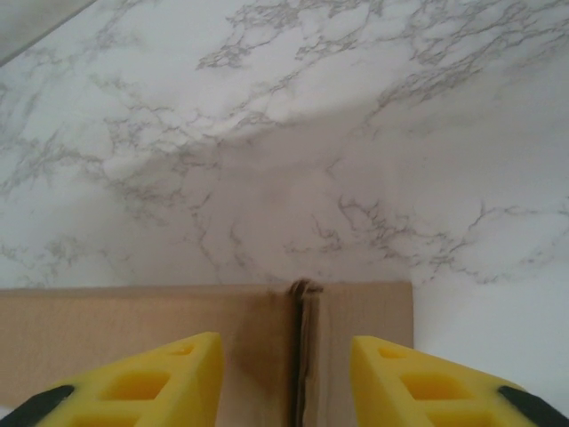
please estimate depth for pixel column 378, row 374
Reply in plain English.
Estimated at 0.065 meters.
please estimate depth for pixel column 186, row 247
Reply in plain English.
Estimated at 0.329 meters.
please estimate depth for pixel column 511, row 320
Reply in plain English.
Estimated at 0.197 meters.
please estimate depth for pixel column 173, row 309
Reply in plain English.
Estimated at 0.115 meters.
